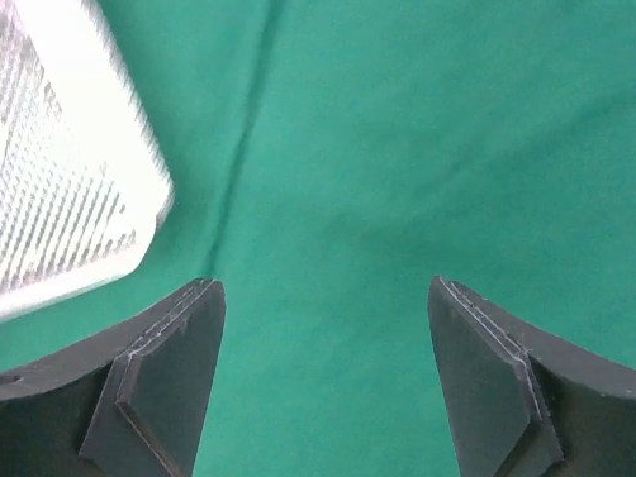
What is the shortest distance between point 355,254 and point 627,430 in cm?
30.5

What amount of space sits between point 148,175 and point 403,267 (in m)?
0.18

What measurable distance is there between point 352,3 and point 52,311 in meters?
0.31

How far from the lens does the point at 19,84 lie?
34.0 cm

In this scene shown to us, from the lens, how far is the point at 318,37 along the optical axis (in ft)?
1.07

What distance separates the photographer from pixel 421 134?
0.34 meters

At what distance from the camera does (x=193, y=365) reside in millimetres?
118

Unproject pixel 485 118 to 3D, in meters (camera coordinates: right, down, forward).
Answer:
(0.114, -0.081, 0.332)

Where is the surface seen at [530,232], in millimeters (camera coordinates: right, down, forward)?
(149, -4, 348)

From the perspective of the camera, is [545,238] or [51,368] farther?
[545,238]

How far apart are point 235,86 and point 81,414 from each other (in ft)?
0.98

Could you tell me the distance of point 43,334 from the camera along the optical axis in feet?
1.25

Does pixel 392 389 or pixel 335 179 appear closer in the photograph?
pixel 335 179

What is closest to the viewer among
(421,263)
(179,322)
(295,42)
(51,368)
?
(51,368)

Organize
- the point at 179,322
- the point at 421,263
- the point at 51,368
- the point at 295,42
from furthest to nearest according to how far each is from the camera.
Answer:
the point at 421,263, the point at 295,42, the point at 179,322, the point at 51,368

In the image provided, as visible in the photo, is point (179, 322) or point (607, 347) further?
point (607, 347)

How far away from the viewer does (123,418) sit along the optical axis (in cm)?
8.0

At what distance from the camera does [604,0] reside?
0.31m

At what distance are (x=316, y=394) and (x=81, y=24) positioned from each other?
0.30m

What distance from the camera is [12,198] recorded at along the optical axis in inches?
14.13

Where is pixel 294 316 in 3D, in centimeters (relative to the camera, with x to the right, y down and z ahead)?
(-1.7, 5.8, 37.0)

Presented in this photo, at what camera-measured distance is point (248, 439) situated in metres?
0.39

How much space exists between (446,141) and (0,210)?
0.32 meters
